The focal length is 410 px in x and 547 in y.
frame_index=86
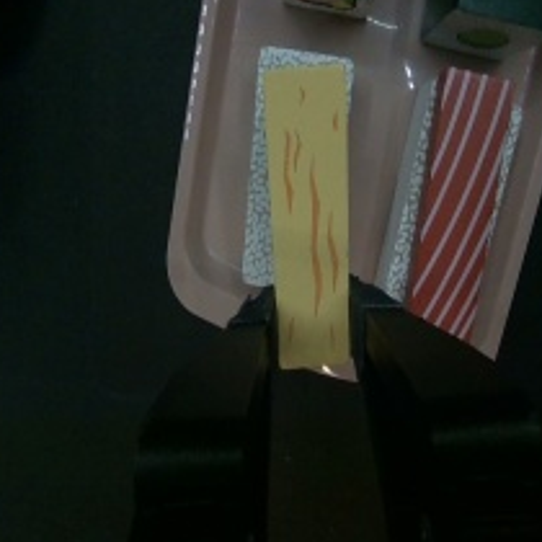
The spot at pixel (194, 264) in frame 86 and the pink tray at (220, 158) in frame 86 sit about 3.0 centimeters from each other.
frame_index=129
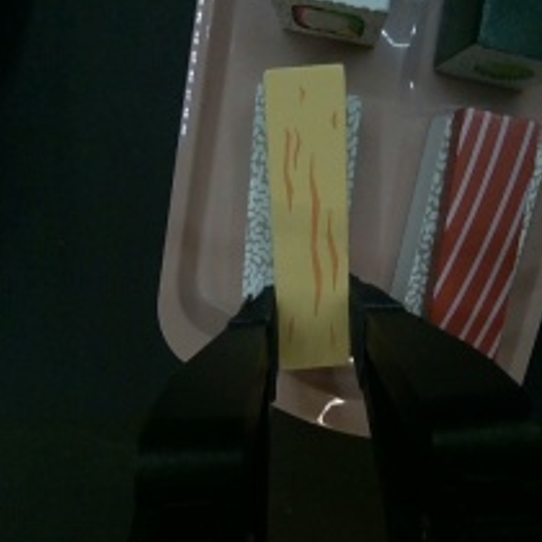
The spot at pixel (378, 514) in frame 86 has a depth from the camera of 16.8 centimeters.
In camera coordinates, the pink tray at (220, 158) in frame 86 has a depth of 14.4 centimeters.
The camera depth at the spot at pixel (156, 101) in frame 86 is 14.7 centimeters.
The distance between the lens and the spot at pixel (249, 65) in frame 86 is 13.9 centimeters.
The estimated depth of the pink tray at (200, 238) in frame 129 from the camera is 13.4 centimeters.
